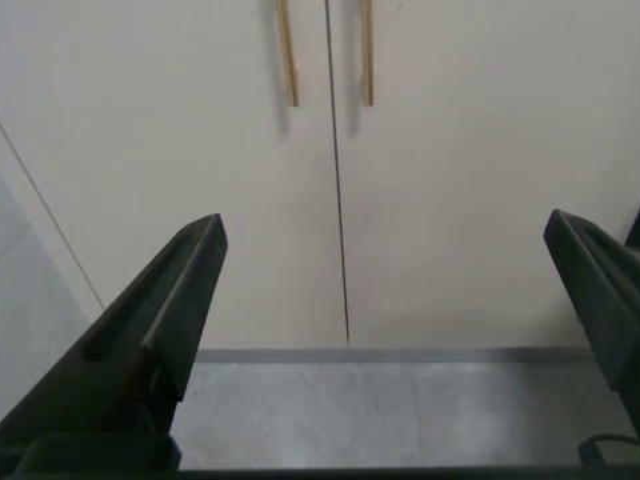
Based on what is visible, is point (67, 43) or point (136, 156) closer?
point (67, 43)

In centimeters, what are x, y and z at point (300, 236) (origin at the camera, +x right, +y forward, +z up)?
(-2.7, 61.6, 0.4)

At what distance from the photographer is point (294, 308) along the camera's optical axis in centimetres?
70.6

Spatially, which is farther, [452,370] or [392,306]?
[452,370]

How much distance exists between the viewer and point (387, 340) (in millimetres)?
748

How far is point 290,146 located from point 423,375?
52.9cm

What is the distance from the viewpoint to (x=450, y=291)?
0.67 metres

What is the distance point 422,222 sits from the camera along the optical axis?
589mm

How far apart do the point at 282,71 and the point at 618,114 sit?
0.39 meters

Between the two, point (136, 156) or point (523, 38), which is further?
point (136, 156)

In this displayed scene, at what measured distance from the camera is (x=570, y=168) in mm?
526

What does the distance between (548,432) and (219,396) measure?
1.956ft

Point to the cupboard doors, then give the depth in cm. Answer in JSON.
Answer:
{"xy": [330, 159], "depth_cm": 53.7}

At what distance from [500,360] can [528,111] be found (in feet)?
1.75

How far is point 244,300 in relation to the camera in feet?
2.29

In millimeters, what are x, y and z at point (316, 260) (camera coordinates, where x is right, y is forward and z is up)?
(-5, 641, -30)

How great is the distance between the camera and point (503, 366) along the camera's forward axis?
2.709 ft

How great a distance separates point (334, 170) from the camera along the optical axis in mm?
546
